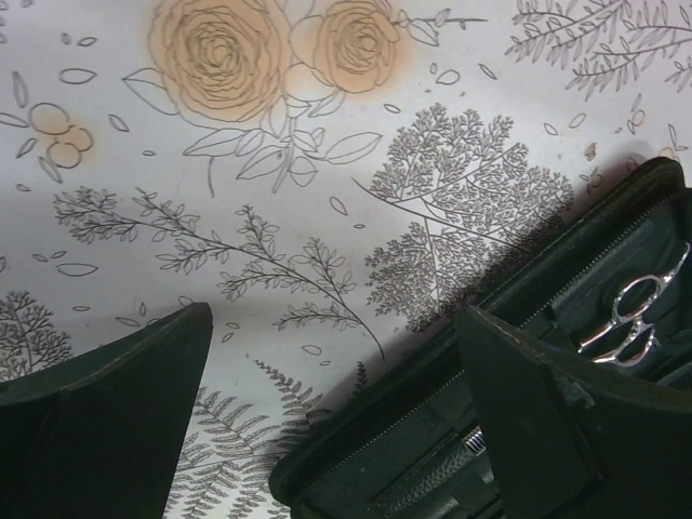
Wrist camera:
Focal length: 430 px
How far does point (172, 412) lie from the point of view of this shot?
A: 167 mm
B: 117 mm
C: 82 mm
B
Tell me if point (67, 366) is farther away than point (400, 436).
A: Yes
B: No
B
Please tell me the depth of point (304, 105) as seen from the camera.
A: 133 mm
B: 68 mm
A
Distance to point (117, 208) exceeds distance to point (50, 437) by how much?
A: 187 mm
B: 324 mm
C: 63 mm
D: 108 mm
C
